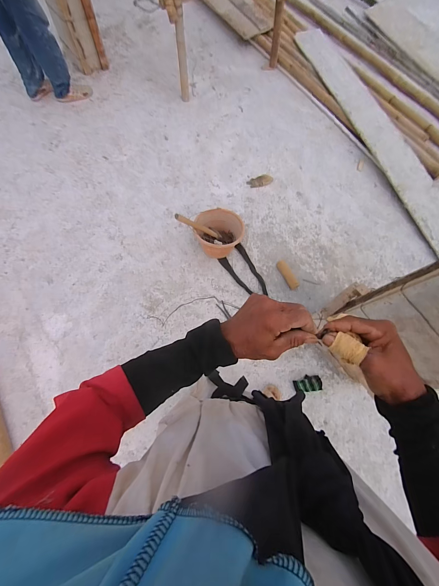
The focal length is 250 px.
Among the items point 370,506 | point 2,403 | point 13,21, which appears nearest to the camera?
point 370,506

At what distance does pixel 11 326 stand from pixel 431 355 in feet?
6.86

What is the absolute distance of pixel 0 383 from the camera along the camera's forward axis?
1421 mm

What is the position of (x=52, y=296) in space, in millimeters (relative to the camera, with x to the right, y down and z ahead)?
(-1063, 20, 1616)

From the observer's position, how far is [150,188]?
76.22 inches

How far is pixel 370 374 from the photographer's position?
0.31 metres

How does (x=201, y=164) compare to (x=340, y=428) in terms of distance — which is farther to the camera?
(x=201, y=164)

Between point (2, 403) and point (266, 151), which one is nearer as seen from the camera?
point (2, 403)

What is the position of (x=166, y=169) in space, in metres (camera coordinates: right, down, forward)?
(-0.421, -0.974, 2.011)

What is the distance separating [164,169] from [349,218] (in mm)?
1486

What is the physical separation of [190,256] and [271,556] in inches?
64.49

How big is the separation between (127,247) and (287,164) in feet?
4.76

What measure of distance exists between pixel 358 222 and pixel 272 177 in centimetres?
75.6

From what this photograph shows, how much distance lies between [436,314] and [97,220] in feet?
6.33

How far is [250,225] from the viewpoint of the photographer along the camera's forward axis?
1.85 m

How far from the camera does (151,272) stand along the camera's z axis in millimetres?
1655

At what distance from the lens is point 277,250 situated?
70.07 inches

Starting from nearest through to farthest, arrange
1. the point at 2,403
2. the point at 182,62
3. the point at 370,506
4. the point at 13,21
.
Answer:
the point at 370,506, the point at 2,403, the point at 13,21, the point at 182,62

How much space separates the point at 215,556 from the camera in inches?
5.02

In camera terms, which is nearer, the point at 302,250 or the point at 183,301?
the point at 183,301

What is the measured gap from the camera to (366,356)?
1.029 feet

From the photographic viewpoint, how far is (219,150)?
7.010ft

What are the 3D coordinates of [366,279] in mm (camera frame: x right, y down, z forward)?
(1015, -91, 1757)
